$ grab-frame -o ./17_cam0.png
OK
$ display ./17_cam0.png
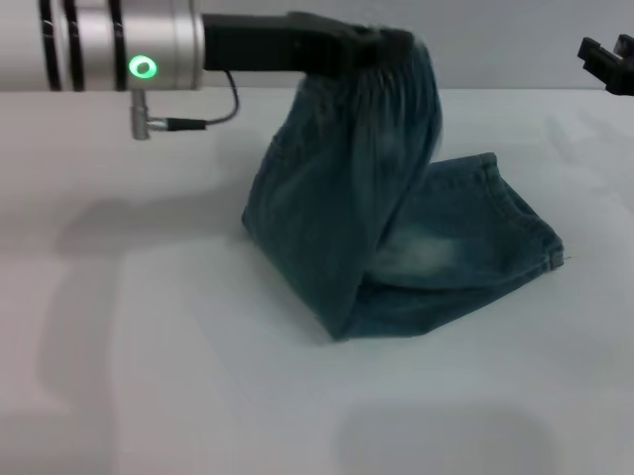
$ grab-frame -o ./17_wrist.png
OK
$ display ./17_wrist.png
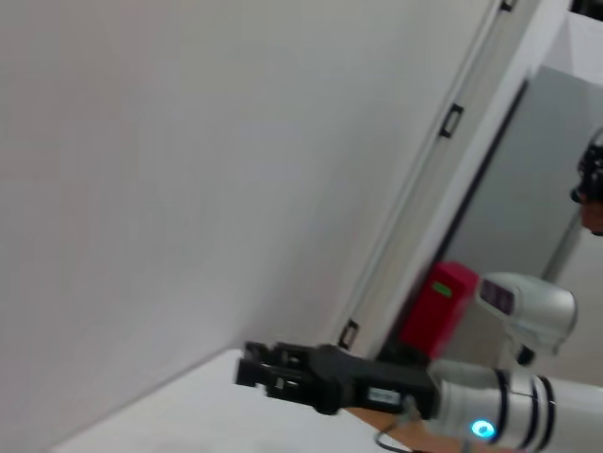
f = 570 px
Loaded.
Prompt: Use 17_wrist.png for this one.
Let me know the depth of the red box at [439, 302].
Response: Approximately 259.0 centimetres

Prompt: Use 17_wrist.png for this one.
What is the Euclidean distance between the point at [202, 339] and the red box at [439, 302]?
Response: Approximately 206.1 centimetres

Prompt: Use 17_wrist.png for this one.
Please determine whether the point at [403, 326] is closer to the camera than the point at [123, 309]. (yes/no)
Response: No

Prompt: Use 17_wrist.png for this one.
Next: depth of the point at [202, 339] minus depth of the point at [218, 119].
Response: Approximately 19.4 centimetres

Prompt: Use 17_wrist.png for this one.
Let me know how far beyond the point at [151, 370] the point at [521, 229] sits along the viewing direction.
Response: Approximately 190.7 centimetres

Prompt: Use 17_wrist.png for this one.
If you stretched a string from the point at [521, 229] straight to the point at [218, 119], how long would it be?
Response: Approximately 227.0 centimetres

